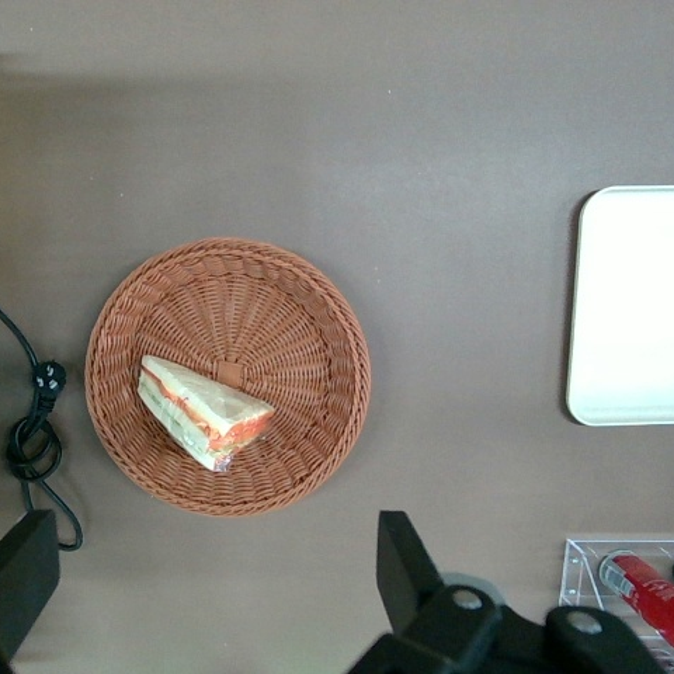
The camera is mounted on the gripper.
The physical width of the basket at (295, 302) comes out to 11.5 inches.
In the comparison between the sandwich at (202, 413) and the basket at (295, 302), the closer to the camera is the sandwich.
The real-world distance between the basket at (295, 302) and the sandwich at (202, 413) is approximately 6.4 inches.
